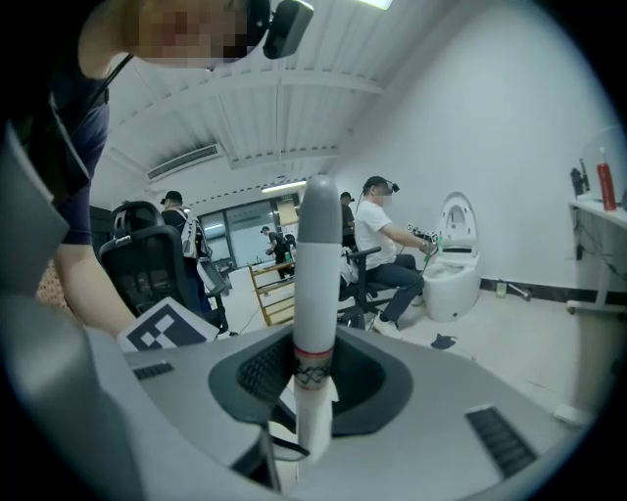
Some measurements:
closer to viewer the spot at pixel x=356, y=155 vs the spot at pixel x=347, y=265:
The spot at pixel x=347, y=265
Euclidean the spot at pixel x=445, y=294–the spot at pixel x=409, y=207:
1.31 m
farther from camera (the spot at pixel x=409, y=207 vs the spot at pixel x=411, y=330):
The spot at pixel x=409, y=207
the spot at pixel x=356, y=155 ↔ the spot at pixel x=220, y=218 distance:
4.15 m
camera-to-spot at pixel x=445, y=294 distance:
0.84 m
the spot at pixel x=220, y=218 vs the spot at pixel x=378, y=136 farther:
The spot at pixel x=220, y=218
